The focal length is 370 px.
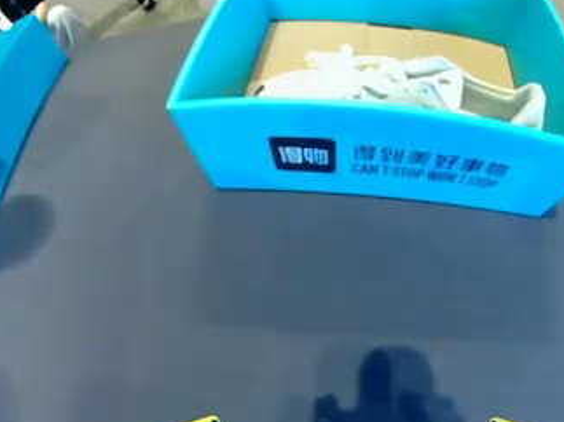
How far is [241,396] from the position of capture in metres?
0.31

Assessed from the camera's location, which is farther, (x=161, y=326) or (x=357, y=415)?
(x=161, y=326)

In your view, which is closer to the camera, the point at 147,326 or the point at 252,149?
the point at 252,149

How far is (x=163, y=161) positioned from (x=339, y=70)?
234mm

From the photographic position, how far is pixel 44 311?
385 millimetres

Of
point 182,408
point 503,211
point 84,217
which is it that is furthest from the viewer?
point 84,217

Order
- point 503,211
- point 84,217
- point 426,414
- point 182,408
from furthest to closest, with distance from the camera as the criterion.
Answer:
point 84,217 > point 503,211 > point 182,408 > point 426,414

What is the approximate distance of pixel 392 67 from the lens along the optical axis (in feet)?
1.05

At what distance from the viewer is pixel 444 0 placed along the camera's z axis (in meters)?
0.42

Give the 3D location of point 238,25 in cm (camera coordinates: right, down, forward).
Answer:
(-6.0, -22.1, 39.4)

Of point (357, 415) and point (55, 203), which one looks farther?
point (55, 203)

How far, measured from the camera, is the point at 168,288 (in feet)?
1.21

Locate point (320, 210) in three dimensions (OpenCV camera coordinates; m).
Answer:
(0.039, -0.001, 0.378)

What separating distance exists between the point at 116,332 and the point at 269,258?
0.19 metres

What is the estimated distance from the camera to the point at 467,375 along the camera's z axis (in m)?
0.29

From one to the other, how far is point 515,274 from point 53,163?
0.63 m

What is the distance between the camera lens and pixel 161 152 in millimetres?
445

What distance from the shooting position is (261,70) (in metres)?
0.47

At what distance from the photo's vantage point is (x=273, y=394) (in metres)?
0.31

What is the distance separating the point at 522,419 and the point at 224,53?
19.18 inches

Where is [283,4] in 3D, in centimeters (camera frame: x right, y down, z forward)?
(-1.3, -30.8, 48.5)

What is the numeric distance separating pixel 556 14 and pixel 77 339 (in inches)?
26.29

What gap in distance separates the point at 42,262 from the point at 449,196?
1.635 feet
